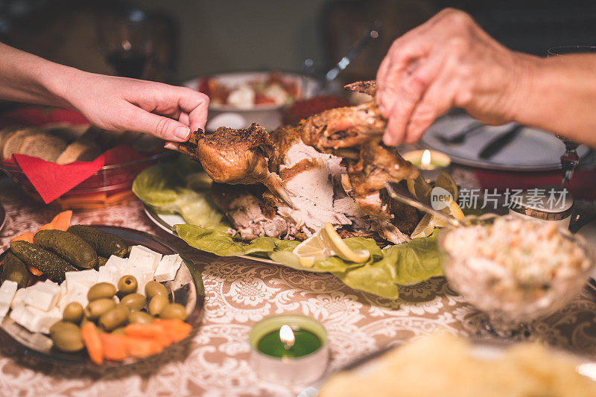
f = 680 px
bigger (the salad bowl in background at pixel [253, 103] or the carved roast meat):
the carved roast meat
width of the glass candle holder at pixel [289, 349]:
7.3 centimeters
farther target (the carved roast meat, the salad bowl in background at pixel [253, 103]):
the salad bowl in background
